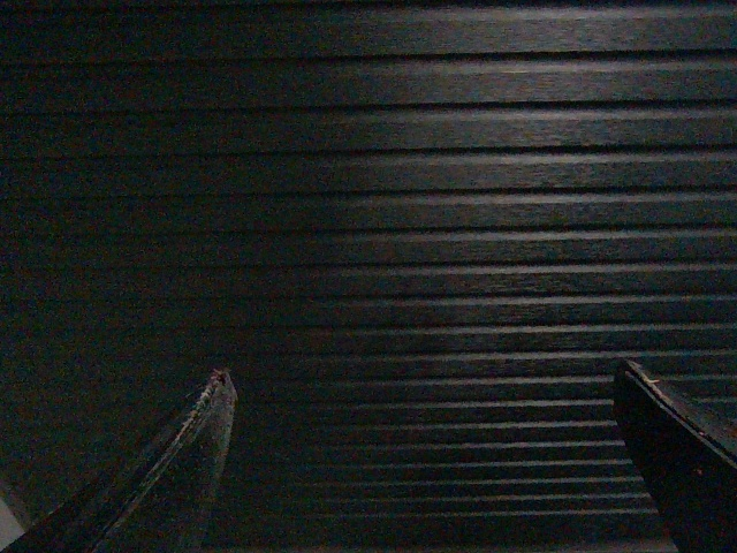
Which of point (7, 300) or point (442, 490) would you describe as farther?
point (442, 490)

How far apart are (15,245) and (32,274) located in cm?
2.2

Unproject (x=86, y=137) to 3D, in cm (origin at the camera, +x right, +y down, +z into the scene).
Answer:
(-15.4, -7.9, 24.2)

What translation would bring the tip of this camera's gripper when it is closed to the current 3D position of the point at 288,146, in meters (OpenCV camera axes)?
(-0.057, -0.097, 0.144)

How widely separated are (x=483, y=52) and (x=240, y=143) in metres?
0.13

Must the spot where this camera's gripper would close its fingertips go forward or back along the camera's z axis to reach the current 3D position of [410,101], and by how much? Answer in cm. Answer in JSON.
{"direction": "forward", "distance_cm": 13.4}

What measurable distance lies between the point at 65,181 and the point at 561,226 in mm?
281

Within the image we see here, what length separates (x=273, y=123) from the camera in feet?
0.78

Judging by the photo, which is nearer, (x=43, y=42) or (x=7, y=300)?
(x=43, y=42)

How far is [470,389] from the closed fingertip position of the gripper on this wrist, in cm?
25.1

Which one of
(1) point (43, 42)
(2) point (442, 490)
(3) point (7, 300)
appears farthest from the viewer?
(2) point (442, 490)

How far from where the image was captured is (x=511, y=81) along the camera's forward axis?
0.23m

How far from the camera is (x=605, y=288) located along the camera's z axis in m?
0.30

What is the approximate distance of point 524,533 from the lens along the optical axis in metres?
0.43

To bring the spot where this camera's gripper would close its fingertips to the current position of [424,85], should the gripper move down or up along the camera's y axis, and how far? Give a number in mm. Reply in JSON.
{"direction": "up", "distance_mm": 123}

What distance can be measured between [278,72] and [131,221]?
0.12 metres

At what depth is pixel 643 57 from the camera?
9.00 inches

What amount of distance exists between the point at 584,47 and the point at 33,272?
0.34 meters

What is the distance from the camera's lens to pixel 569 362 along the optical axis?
0.33m

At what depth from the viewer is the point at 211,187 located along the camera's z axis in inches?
10.03

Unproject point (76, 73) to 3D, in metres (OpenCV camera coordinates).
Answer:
(-0.150, -0.106, 0.228)

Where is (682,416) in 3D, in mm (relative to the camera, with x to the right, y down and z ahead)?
(51, 22, 77)

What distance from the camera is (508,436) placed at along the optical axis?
359mm

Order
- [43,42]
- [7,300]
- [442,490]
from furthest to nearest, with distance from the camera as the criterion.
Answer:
[442,490], [7,300], [43,42]

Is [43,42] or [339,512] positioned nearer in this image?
[43,42]

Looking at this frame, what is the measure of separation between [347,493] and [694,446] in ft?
1.18

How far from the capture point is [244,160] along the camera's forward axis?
249 millimetres
